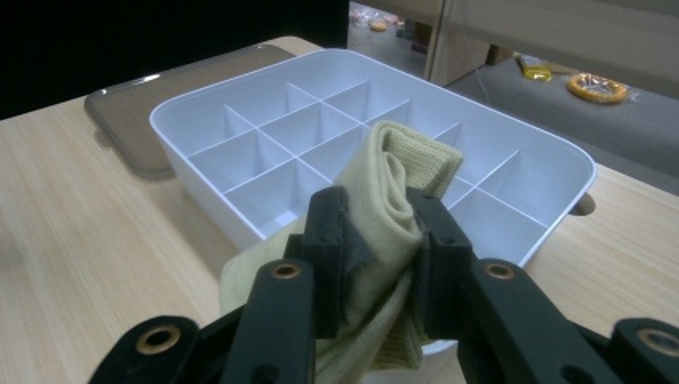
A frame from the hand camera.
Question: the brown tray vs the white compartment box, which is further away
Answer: That would be the brown tray.

